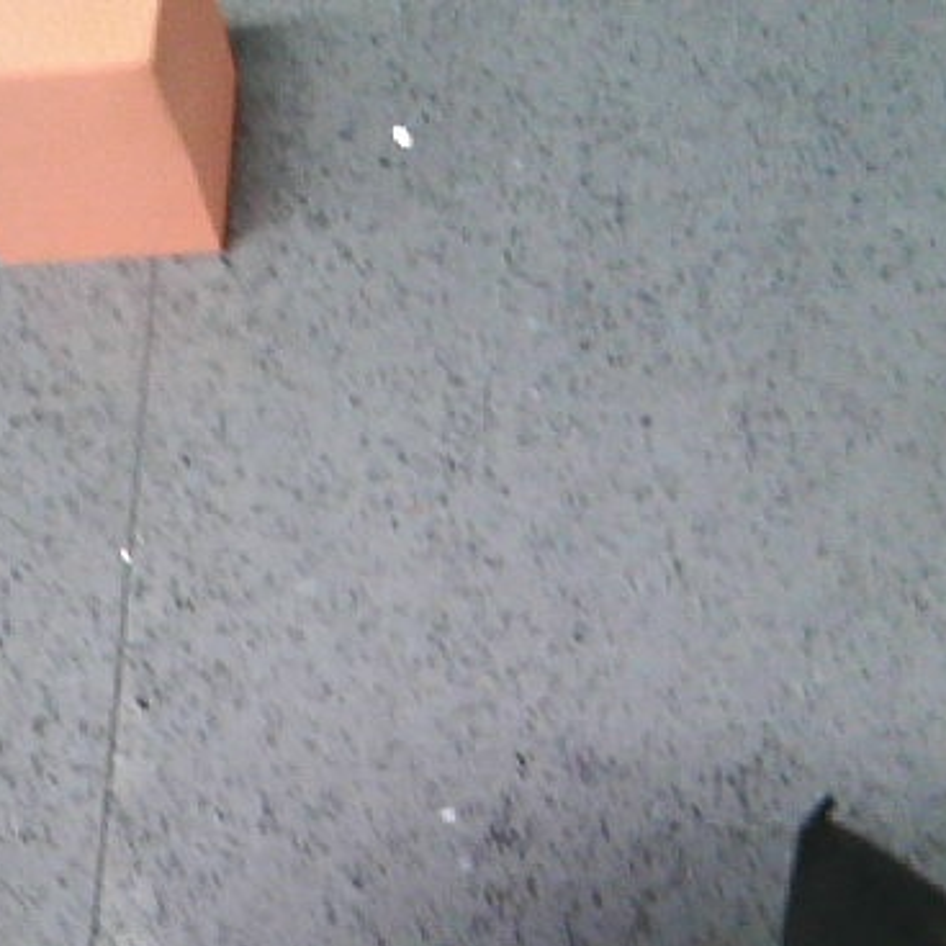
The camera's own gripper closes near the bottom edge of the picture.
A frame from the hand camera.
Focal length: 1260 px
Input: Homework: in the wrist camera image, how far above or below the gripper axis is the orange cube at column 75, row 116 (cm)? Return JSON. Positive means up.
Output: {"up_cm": 6.9}
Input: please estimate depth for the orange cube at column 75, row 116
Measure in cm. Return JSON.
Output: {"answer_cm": 28.6}
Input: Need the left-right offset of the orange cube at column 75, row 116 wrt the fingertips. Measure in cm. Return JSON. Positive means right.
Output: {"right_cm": -6.5}
